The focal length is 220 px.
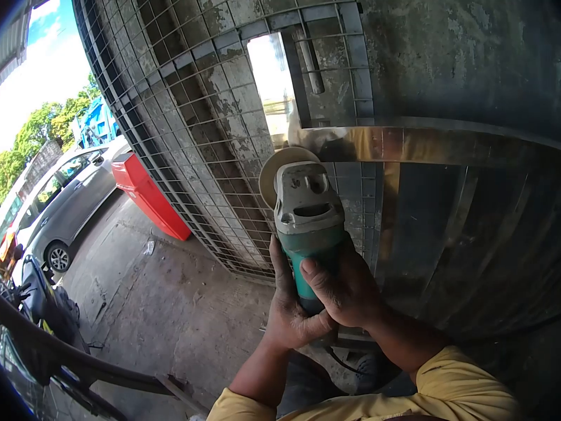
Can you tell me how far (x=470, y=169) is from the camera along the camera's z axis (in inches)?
8.31

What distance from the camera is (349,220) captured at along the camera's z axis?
693 mm

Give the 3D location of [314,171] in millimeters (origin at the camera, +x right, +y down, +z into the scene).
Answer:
(36, -42, 226)

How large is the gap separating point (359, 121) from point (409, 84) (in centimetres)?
17.5

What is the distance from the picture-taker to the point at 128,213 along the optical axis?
195.4 centimetres

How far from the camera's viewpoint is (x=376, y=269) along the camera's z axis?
0.40m

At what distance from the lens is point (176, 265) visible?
131.6 cm

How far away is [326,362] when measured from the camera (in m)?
0.73

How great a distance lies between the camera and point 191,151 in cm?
60.1

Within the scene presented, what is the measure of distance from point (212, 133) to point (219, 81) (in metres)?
0.17

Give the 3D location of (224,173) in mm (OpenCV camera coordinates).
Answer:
(-179, -117, 663)

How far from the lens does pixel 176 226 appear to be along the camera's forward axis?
1301mm

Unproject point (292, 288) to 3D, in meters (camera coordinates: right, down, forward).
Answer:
(0.014, 0.096, 0.253)

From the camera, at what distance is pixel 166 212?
1.22 meters
